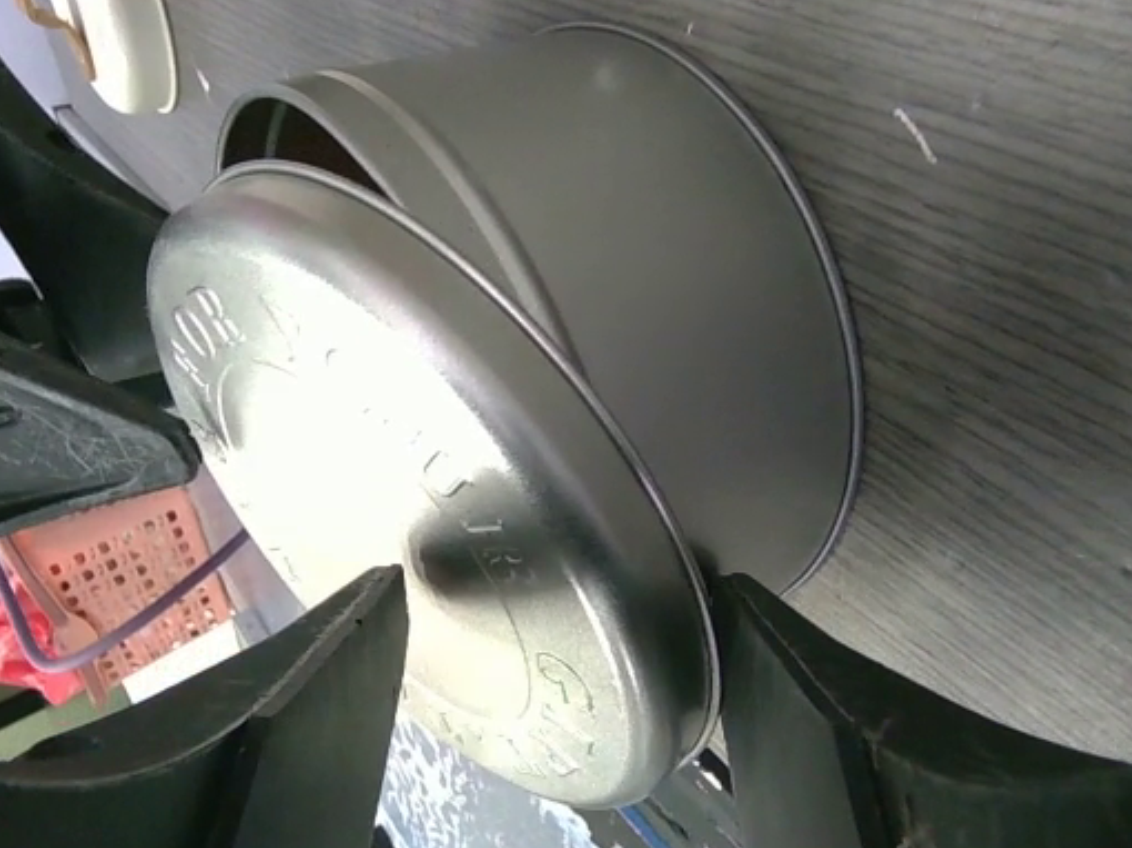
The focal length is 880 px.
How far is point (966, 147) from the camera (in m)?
0.12
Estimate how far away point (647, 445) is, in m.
0.12
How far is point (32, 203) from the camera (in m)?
0.23
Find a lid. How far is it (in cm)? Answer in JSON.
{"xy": [382, 416], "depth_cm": 13.3}
